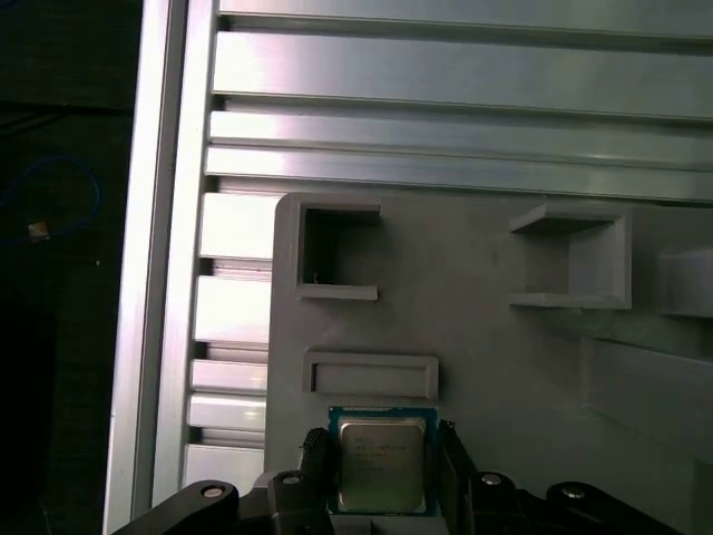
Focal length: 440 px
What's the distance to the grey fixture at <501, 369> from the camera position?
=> Around 20.0 cm.
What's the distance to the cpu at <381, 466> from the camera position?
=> Around 14.5 cm.
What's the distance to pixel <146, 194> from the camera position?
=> Around 21.3 cm.
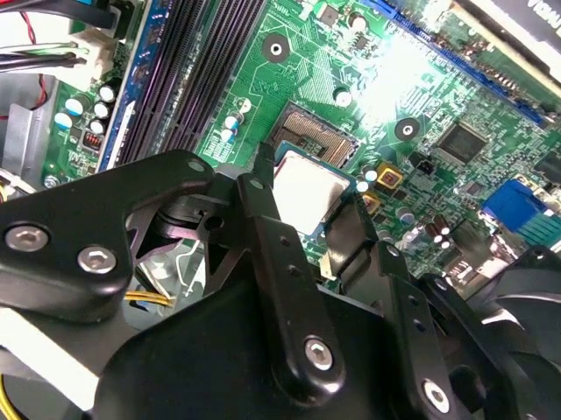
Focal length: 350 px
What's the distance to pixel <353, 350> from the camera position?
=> Around 7.7 cm.
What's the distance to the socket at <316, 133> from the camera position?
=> Around 17.1 cm.
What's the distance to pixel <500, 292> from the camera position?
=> Around 15.8 cm.
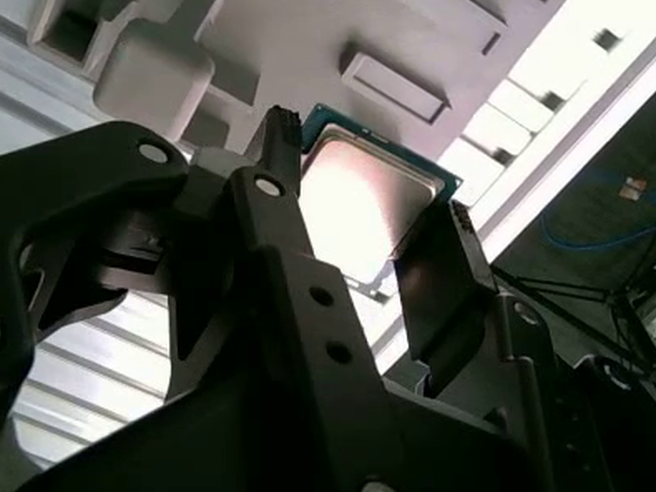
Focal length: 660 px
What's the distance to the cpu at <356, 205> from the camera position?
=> Around 15.7 cm.
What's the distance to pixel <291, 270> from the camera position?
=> Around 9.0 cm.
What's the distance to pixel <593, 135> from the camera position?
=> Around 36.5 cm.
